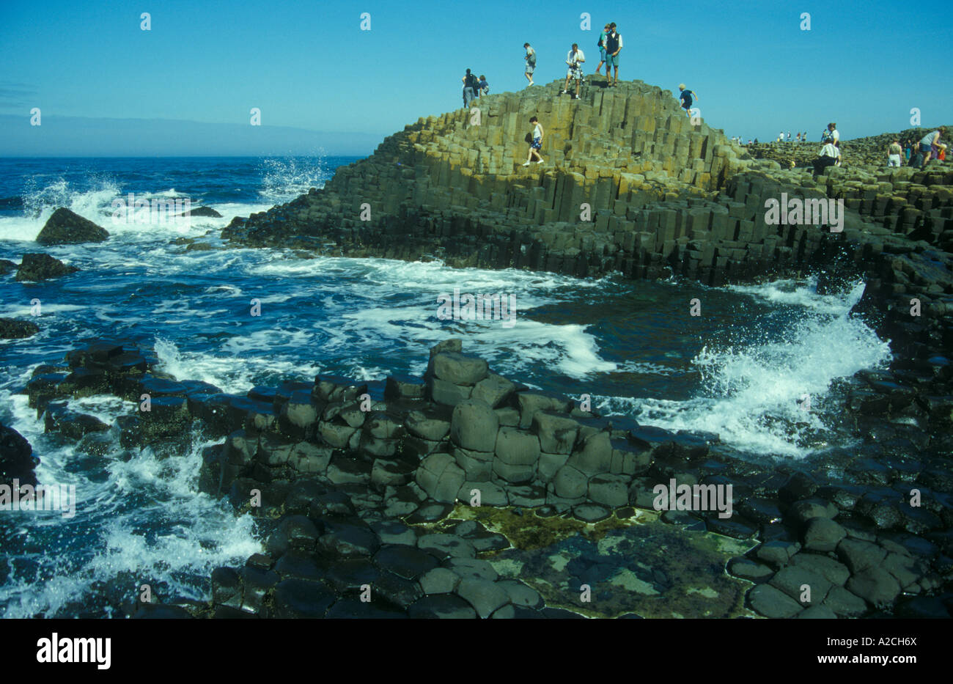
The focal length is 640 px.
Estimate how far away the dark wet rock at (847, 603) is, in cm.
565.2
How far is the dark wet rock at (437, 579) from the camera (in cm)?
565.6
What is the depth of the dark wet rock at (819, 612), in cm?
546.1
